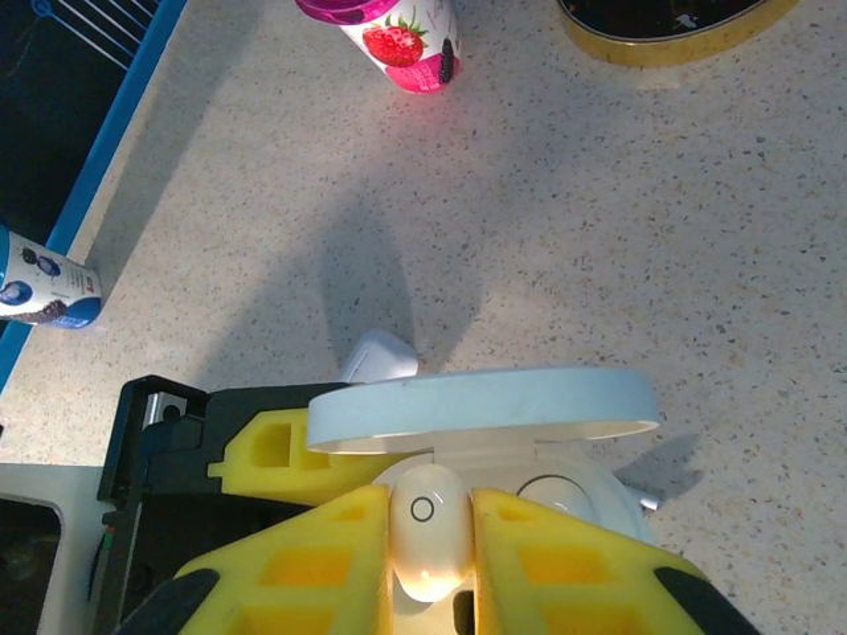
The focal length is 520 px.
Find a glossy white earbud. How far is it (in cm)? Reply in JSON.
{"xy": [426, 545], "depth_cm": 8.4}
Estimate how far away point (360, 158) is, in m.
0.399
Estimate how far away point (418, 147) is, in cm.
37.6
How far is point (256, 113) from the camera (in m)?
0.475
